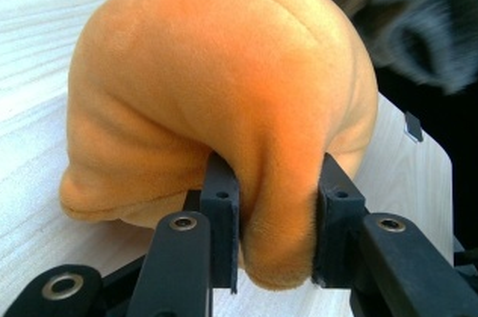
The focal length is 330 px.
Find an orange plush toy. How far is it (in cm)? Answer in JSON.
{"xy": [221, 67], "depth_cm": 7.6}
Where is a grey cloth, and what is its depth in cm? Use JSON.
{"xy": [427, 18], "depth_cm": 17.6}
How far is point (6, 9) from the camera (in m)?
0.196
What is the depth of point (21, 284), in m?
0.122
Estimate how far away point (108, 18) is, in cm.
8.4
